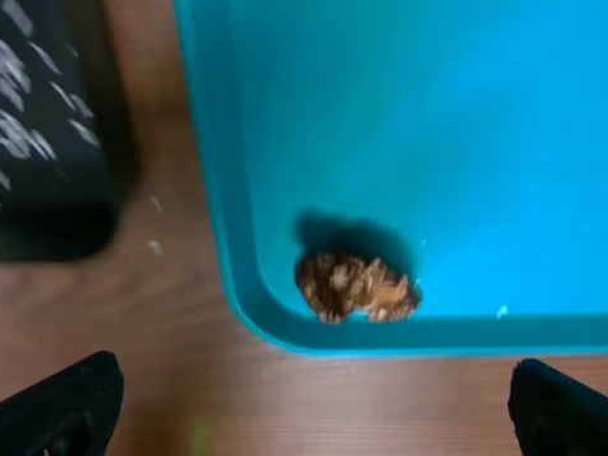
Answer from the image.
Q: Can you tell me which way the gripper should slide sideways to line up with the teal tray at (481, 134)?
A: Right.
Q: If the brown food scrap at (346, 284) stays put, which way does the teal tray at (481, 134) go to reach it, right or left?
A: Left.
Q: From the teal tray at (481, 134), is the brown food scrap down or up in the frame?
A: Down.
